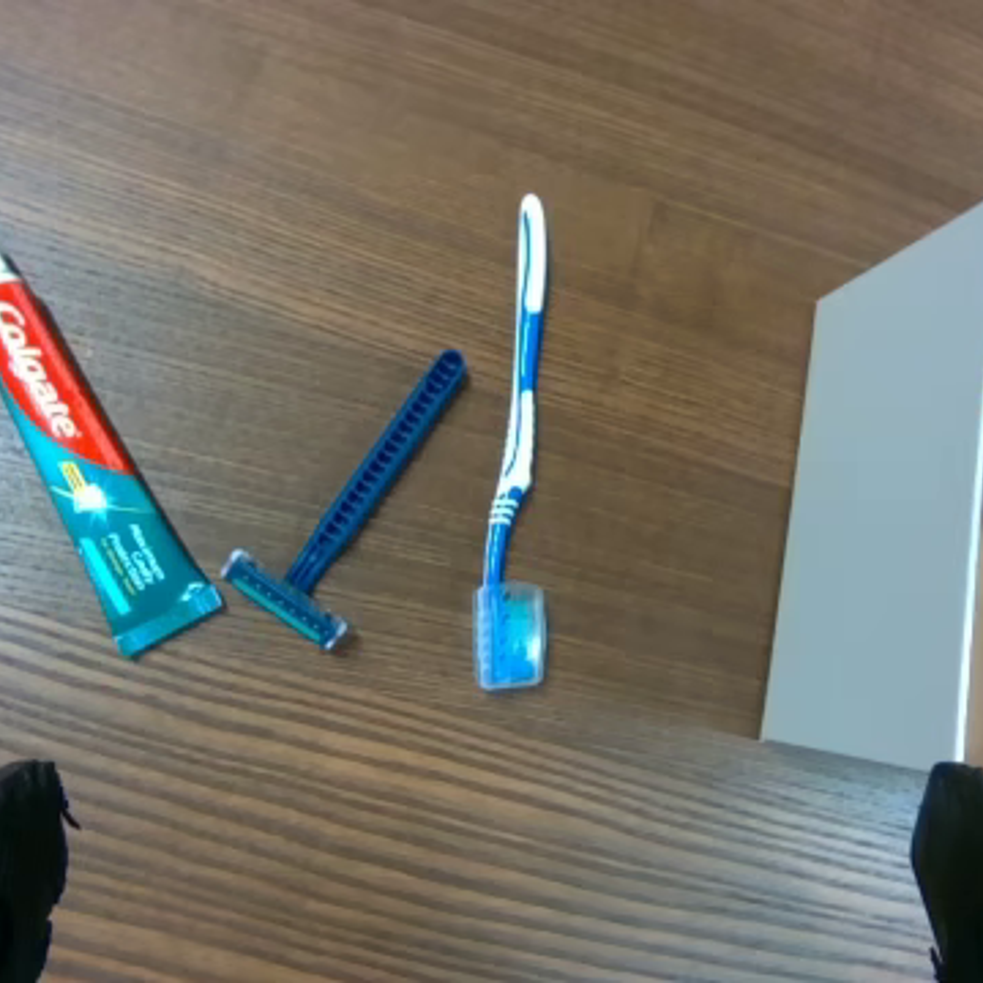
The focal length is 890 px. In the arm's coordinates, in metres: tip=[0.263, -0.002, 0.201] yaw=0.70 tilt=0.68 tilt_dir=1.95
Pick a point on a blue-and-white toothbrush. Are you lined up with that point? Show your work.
Blue-and-white toothbrush: pixel (509, 602)
Where the gripper would land if it went straight down: (335, 703)
Offset right in the picture ≈ 0.059 m
Offset up in the picture ≈ 0.036 m
Picture right, in the arm's axes = (cos(yaw), sin(yaw)) = (cos(0.70), sin(0.70)) = (0.765, 0.644)
Picture up, in the arm's axes = (-sin(yaw), cos(yaw)) = (-0.644, 0.765)
Move = offset right · picture right + offset up · picture up = 0.059 · (0.765, 0.644) + 0.036 · (-0.644, 0.765) = (0.022, 0.066) m
Goal = tip + move = (0.263, -0.002) + (0.022, 0.066) = (0.285, 0.064) m
Length of the move = √(0.022² + 0.066²) = 0.070 m
Lined up (within 0.02 m)? 0.070 ≥ 0.02, so no
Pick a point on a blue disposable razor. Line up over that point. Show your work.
Blue disposable razor: pixel (285, 596)
Where the gripper would land if it went straight down: (335, 703)
Offset right in the picture ≈ -0.019 m
Offset up in the picture ≈ 0.035 m
Picture right, in the arm's axes = (cos(yaw), sin(yaw)) = (cos(0.70), sin(0.70)) = (0.765, 0.644)
Picture up, in the arm's axes = (-sin(yaw), cos(yaw)) = (-0.644, 0.765)
Move = offset right · picture right + offset up · picture up = -0.019 · (0.765, 0.644) + 0.035 · (-0.644, 0.765) = (-0.037, 0.015) m
Goal = tip + move = (0.263, -0.002) + (-0.037, 0.015) = (0.226, 0.013) m
Length of the move = √((-0.037)² + 0.015²) = 0.040 m
Lined up before the move (within 0.02 m)? 0.040 ≥ 0.02, so no
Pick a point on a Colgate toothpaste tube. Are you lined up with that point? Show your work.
Colgate toothpaste tube: pixel (157, 591)
Where the gripper would land if it went straight down: (335, 703)
Offset right in the picture ≈ -0.059 m
Offset up in the picture ≈ 0.035 m
Picture right, in the arm's axes = (cos(yaw), sin(yaw)) = (cos(0.70), sin(0.70)) = (0.765, 0.644)
Picture up, in the arm's axes = (-sin(yaw), cos(yaw)) = (-0.644, 0.765)
Move = offset right · picture right + offset up · picture up = -0.059 · (0.765, 0.644) + 0.035 · (-0.644, 0.765) = (-0.068, -0.011) m
Goal = tip + move = (0.263, -0.002) + (-0.068, -0.011) = (0.195, -0.013) m
Length of the move = √((-0.068)² + (-0.011)²) = 0.069 m
Lined up (within 0.02 m)? 0.069 ≥ 0.02, so no
